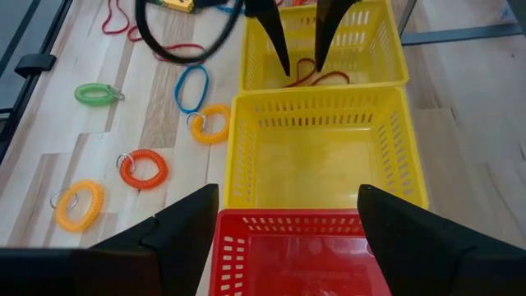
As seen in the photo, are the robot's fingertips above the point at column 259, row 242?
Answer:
Yes.
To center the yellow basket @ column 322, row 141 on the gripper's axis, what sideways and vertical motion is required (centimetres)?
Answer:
Right: 5.1 cm / down: 3.5 cm.
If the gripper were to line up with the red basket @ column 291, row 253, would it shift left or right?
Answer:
Right.
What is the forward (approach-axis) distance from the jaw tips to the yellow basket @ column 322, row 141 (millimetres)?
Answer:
About 171 mm.
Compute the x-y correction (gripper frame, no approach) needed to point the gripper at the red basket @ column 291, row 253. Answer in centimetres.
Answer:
Right: 1.5 cm / down: 11.7 cm.
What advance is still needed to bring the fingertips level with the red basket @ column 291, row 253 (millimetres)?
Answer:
About 96 mm.
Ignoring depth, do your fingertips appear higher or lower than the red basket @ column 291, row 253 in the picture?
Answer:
Higher.
